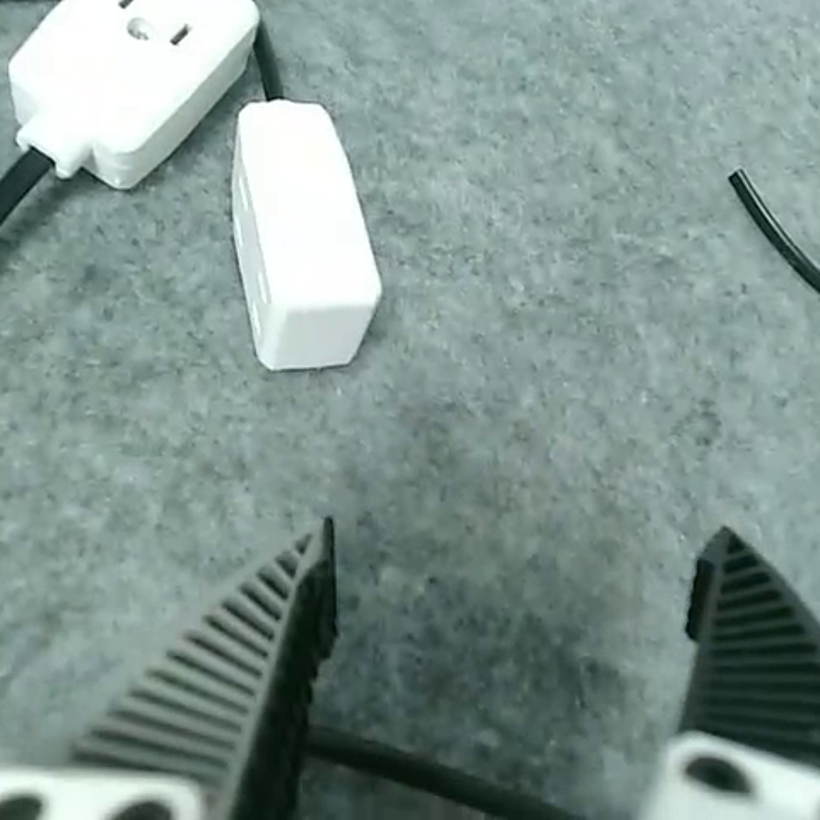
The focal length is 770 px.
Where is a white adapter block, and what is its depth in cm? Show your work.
Position in the image: (303, 240)
Endpoints: (275, 100), (327, 366)
Size in pixels = √((327 - 275)² + (366 - 100)²) = 271 px
True size ≈ 5.5 cm
Distance from the camera = focal length × true size / size in pixels = 770 × 5.5 / 271 = 15.6 cm
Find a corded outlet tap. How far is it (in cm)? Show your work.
Position in the image: (128, 69)
Endpoints: (11, 94), (222, 94)
Size in pixels = 222 - 11 = 211 px
True size ≈ 4.3 cm
Distance from the camera = focal length × true size / size in pixels = 770 × 4.3 / 211 = 15.7 cm
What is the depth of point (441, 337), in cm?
18.8
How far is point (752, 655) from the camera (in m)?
0.088
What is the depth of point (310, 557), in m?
0.108
